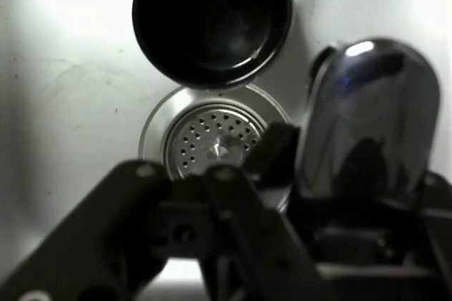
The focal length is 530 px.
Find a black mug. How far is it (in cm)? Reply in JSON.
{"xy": [213, 4], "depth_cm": 35.6}
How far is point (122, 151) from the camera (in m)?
0.423
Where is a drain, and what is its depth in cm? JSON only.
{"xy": [206, 125], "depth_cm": 41.4}
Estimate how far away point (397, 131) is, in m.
0.123
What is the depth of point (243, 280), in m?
0.093
